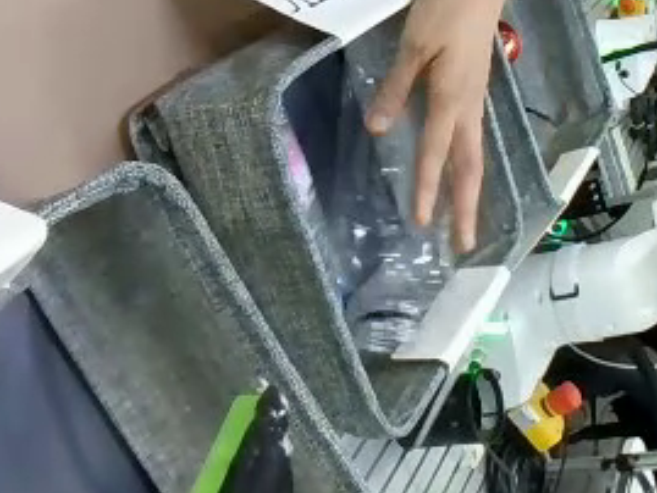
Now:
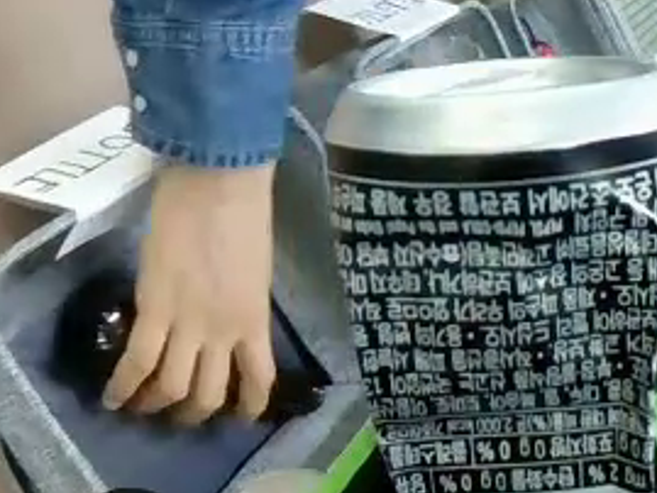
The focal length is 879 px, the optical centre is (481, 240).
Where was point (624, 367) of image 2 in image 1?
moved
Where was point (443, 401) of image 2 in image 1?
moved
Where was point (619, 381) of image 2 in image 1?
moved
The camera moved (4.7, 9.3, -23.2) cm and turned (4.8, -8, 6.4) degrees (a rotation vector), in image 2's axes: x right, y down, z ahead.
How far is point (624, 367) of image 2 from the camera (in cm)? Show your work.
In image 1: it moved, so can't triangulate
Depth: about 11.6 cm
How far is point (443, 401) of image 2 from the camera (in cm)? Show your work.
In image 1: it moved, so can't triangulate
Depth: about 12.0 cm
